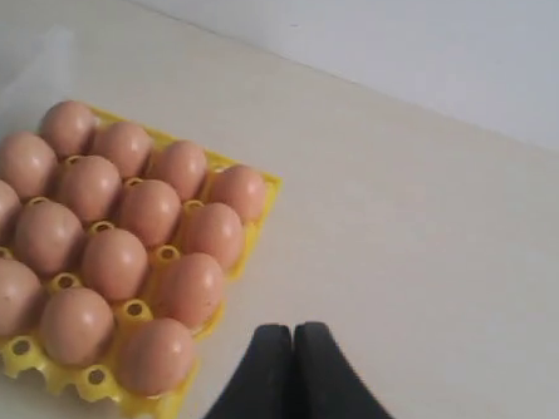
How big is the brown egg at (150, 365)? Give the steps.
Actual size ≈ 4.8 cm
Opposite edges: (131, 390), (183, 325)
Size in the image = sqrt((183 - 131)^2 + (390 - 325)^2) = 83 px
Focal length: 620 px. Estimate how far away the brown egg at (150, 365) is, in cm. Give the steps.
Distance = focal length * actual size / size in the image = 620 * 4.8 / 83 = 35.9 cm
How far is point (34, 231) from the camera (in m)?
0.386
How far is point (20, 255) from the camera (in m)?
0.392
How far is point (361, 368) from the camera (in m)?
0.451
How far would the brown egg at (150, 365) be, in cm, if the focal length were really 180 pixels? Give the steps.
Distance = focal length * actual size / size in the image = 180 * 4.8 / 83 = 10.4 cm
